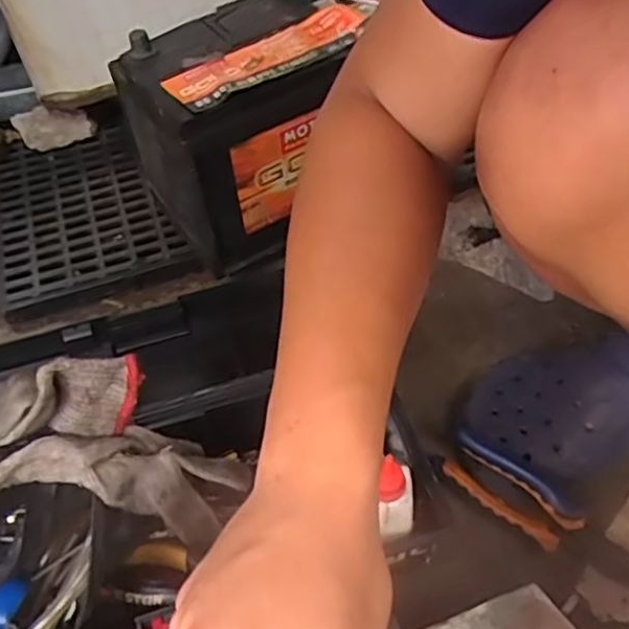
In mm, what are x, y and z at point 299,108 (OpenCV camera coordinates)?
(-14, -191, 611)

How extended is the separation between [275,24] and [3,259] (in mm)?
406

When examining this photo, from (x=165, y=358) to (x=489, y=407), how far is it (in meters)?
0.33

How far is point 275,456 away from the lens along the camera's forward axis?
0.31m

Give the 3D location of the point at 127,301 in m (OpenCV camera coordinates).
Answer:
(-0.208, -0.014, 0.738)

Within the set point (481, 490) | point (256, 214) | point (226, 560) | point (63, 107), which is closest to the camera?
point (226, 560)

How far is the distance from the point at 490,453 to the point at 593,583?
126 millimetres

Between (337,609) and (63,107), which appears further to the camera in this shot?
(63,107)

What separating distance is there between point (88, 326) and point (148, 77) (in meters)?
0.25

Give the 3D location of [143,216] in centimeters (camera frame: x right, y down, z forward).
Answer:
(-20.3, -11.7, 78.6)

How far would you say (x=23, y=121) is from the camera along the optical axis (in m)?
0.86

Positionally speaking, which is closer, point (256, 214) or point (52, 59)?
point (256, 214)

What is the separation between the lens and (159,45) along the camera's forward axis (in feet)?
2.10

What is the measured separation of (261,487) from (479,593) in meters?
0.30

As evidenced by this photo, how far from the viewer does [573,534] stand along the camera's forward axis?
1.753ft

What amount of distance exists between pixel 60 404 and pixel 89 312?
0.29m

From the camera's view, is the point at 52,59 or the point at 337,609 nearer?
the point at 337,609

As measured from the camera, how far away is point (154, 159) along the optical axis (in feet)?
2.22

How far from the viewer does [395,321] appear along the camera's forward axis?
13.49 inches

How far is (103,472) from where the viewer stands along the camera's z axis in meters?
0.46

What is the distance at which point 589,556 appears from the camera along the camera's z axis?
536 mm

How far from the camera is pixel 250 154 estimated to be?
0.62 meters

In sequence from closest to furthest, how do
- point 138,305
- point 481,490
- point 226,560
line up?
point 226,560
point 481,490
point 138,305
